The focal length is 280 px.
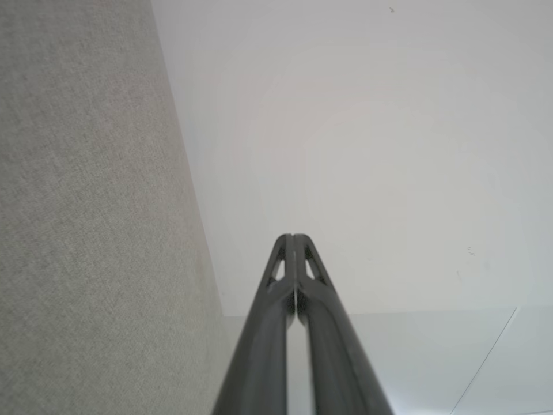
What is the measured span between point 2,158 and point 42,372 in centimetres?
12.3

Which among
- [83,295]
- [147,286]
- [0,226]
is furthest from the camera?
[147,286]

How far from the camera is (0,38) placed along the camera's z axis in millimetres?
146

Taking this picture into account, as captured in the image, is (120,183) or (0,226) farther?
(120,183)

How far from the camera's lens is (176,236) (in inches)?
13.63

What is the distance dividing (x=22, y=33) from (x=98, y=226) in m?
0.12

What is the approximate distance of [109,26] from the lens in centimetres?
23.6

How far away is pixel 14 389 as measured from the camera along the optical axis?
15.4 cm

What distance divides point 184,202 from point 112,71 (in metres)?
0.18

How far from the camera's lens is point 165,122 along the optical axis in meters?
0.34

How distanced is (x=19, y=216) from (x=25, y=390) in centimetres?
9.6

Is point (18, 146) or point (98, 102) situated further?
point (98, 102)

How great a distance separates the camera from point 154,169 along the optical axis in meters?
0.30

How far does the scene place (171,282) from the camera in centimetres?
32.9

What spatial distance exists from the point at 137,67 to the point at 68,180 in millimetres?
150

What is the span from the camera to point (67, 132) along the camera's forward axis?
189 mm

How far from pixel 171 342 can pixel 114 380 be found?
0.10m

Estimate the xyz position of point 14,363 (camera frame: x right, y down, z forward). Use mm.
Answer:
(-138, 83, 154)

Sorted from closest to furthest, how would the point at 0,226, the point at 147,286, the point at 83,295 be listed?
1. the point at 0,226
2. the point at 83,295
3. the point at 147,286

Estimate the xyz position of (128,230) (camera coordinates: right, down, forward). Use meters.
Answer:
(-0.126, 0.019, 0.251)

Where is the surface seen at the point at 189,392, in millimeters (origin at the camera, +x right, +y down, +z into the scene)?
(-111, 236, 375)

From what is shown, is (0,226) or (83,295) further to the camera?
(83,295)

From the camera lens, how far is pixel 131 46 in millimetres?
269
